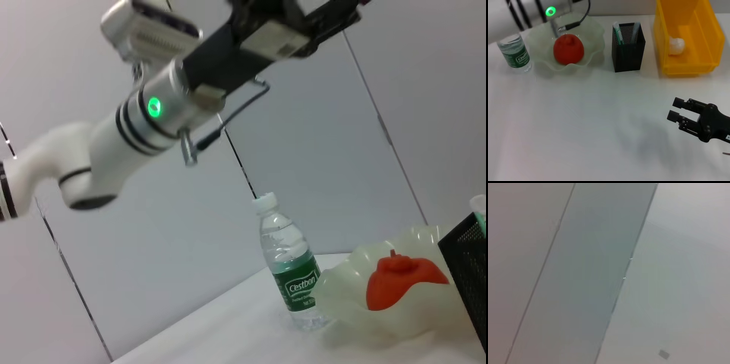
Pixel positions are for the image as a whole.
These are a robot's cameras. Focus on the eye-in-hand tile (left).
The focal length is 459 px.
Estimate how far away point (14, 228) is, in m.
0.81
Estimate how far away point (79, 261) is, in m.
0.85
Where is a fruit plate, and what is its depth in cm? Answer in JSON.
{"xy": [356, 292], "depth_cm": 56.4}
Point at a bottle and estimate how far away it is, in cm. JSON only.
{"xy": [292, 267], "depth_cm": 57.1}
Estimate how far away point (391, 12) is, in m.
0.59
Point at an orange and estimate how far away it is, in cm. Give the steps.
Pixel: (400, 278)
Edge pixels: (367, 288), (431, 261)
Span in the image = sqrt((431 - 367)**2 + (288 - 261)**2) = 69 px
True span ~ 7.4 cm
Distance from the camera = focal length * true span / span in the image = 459 * 7.4 / 69 = 49.2 cm
